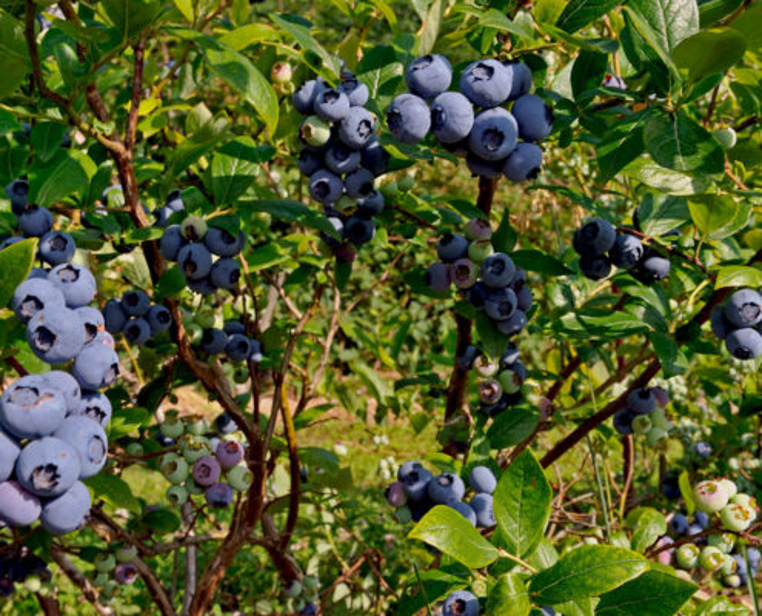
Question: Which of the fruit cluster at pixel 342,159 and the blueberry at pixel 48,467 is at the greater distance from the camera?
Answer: I think the fruit cluster.

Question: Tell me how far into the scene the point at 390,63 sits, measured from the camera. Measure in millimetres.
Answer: That's 427 millimetres.

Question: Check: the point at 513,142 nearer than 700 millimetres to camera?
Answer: Yes

